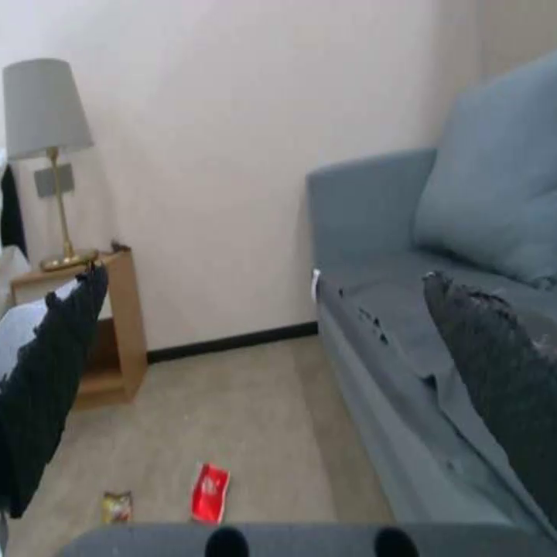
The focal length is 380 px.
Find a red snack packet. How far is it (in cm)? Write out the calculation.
Position in the image: (212, 482)
Edges: (193, 490), (225, 496)
Span in pixels = √((225 - 193)² + (496 - 490)²) = 33 px
Physical span ≈ 8.4 cm
Distance = focal length · physical span / span in pixels = 380 · 8.4 / 33 = 96.7 cm
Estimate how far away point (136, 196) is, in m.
1.721
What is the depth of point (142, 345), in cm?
174.0
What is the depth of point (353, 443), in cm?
107.1
